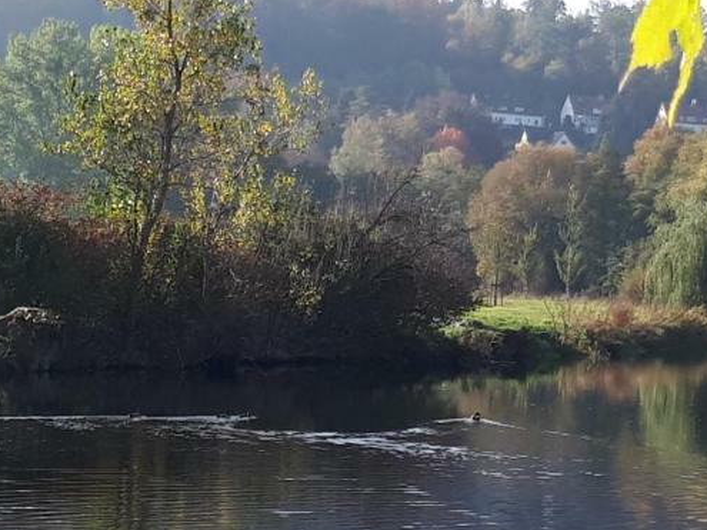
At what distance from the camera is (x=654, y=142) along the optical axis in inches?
2761

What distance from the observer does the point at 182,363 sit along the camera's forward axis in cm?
3327

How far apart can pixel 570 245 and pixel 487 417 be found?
35.8 meters

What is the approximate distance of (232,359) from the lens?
34114 mm

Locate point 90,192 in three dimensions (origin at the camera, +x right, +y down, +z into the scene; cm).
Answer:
(-529, -148, 3489)

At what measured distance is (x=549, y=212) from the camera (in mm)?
65481

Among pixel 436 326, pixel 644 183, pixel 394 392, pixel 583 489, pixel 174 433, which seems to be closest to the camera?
pixel 583 489

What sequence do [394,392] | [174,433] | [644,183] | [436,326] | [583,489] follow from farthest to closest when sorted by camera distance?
1. [644,183]
2. [436,326]
3. [394,392]
4. [174,433]
5. [583,489]

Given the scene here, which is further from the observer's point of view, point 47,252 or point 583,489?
point 47,252

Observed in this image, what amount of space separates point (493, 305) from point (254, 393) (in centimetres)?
2168

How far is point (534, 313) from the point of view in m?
45.9

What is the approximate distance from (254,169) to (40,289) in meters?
5.90

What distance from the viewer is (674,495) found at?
19353 millimetres

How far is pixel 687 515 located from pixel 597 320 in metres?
25.3

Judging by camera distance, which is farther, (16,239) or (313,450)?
(16,239)

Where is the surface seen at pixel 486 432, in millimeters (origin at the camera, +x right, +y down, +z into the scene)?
(1946, 2450, 24644)

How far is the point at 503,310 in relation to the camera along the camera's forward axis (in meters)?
47.0

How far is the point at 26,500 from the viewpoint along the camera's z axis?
17895 millimetres

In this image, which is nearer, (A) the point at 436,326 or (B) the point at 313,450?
(B) the point at 313,450

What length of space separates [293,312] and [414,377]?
2919mm

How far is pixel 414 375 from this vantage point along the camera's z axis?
115ft

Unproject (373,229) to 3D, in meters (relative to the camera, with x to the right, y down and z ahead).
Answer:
(0.45, -0.78, 36.96)

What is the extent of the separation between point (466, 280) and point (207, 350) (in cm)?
807
